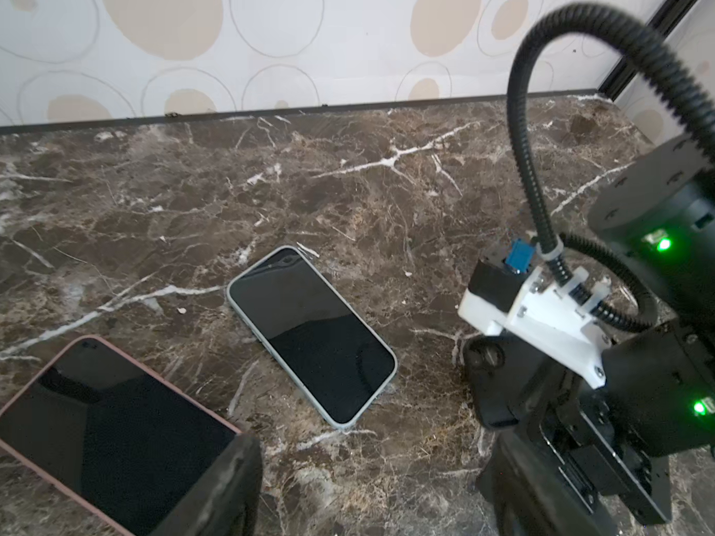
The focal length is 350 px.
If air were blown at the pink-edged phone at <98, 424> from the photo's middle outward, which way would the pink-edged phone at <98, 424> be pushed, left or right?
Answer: left
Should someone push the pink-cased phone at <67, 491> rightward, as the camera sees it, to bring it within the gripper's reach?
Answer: yes
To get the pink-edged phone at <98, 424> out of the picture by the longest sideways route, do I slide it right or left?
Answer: right
